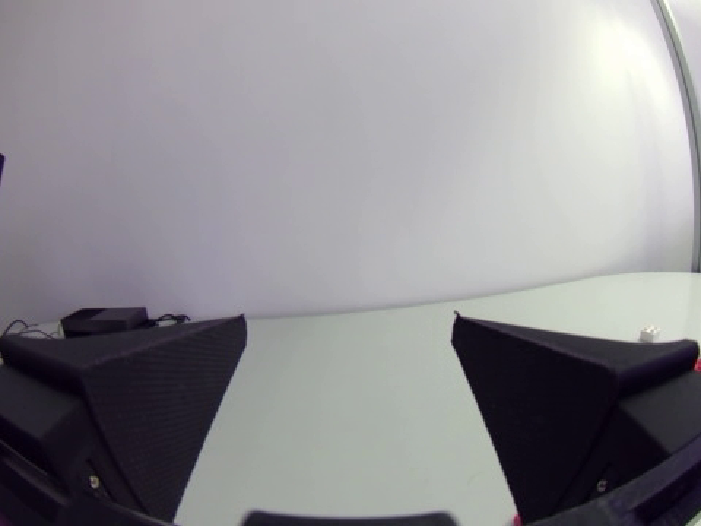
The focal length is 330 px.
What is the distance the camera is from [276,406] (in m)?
0.420

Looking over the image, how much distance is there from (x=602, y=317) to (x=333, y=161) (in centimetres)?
68.9

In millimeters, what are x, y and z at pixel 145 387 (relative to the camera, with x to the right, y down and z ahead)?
(-42, 27, 56)

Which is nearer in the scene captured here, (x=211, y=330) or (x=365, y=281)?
(x=211, y=330)

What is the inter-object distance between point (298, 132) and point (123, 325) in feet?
2.004

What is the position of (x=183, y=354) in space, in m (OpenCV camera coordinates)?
(-0.040, 0.023, 0.072)

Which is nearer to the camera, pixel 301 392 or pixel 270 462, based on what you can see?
pixel 270 462

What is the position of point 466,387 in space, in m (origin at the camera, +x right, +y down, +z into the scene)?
(0.161, 0.175, 0.420)

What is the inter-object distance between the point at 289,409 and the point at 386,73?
2.365 ft

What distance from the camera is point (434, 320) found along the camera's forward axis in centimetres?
69.1

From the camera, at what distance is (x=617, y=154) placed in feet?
2.492

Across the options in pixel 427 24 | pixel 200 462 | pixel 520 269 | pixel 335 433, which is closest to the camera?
pixel 200 462

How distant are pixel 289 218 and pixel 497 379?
2.338 ft

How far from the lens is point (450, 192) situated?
761 mm

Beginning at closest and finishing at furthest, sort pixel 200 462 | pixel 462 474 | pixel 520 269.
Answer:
pixel 462 474 < pixel 200 462 < pixel 520 269

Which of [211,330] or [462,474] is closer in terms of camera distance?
[211,330]

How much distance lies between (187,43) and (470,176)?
79.5 centimetres

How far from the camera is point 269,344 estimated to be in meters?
0.642

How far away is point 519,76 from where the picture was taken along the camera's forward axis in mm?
706

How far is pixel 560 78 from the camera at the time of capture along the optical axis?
70.8cm

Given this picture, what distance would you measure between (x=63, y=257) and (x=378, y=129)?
100.7 centimetres

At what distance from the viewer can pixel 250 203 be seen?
0.742 meters

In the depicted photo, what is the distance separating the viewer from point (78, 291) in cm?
77.7
